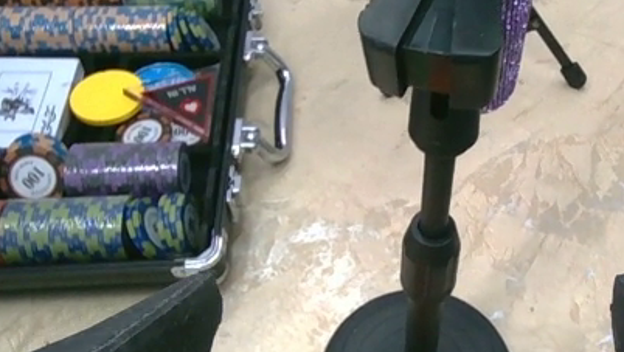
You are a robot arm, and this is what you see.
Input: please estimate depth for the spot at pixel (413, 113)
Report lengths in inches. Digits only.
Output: 8
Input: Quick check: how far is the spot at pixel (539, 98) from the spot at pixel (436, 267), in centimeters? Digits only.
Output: 30
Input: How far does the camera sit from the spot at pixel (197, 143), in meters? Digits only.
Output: 0.48
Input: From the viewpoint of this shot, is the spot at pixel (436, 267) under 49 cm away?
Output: Yep
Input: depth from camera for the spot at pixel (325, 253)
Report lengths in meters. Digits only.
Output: 0.44
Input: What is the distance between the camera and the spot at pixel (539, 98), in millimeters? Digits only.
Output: 517
